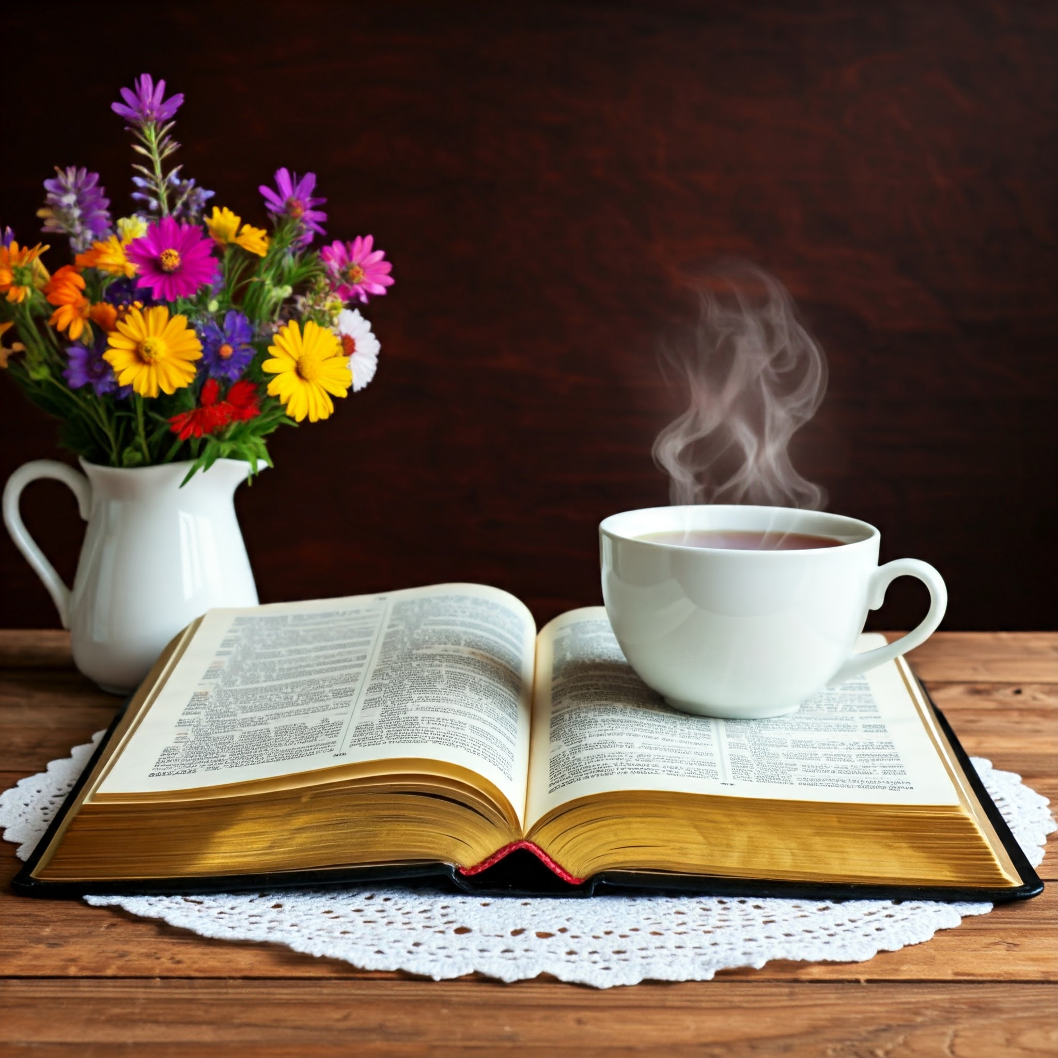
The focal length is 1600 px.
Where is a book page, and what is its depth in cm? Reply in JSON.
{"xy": [712, 749], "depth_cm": 52.6}
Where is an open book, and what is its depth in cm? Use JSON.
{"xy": [501, 762], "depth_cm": 51.6}
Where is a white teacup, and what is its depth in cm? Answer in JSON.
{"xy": [748, 606], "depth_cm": 53.0}
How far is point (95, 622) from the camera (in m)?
0.653
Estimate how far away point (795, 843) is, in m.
0.486
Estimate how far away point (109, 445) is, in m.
0.646
